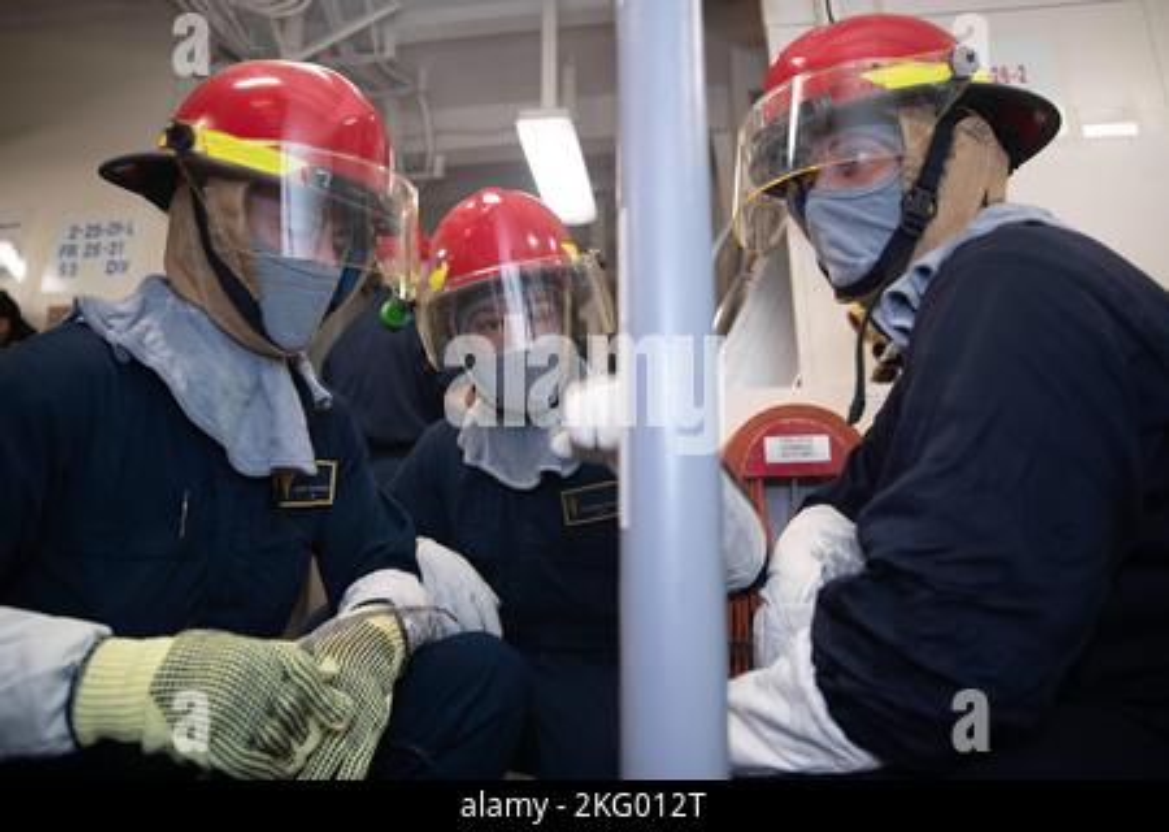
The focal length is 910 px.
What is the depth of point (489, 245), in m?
1.47
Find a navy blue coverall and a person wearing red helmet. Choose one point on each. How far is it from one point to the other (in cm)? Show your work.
Navy blue coverall: at (539, 588), depth: about 138.3 cm
Person wearing red helmet: at (513, 469), depth: about 142.3 cm
Difference across the image: about 18.4 cm
Depth difference = 142.3 - 138.3 = 4.0 cm
Distance = sqrt(difference across the image^2 + depth difference^2) = sqrt(18.4^2 + 4.0^2) = 18.8 cm
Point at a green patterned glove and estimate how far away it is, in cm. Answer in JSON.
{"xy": [211, 700], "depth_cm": 78.9}
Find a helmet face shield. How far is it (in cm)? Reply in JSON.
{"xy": [313, 206], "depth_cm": 108.9}
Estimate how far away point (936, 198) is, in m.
1.05
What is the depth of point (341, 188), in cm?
110.5
